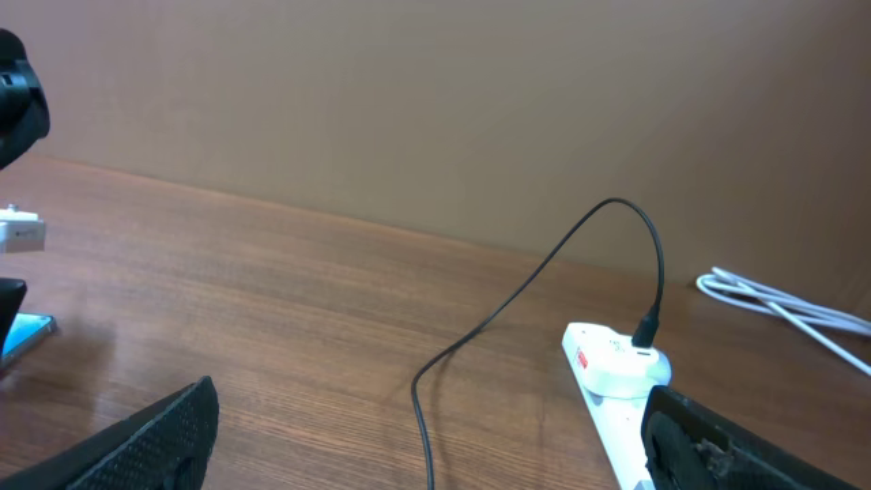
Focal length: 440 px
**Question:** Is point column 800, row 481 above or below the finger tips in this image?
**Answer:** below

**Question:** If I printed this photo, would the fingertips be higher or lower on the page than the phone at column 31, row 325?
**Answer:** lower

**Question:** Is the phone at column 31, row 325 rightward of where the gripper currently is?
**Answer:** no

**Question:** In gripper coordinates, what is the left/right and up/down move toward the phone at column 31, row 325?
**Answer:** left: 31.8 cm; down: 13.2 cm

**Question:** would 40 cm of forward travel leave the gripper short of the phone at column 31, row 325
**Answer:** no

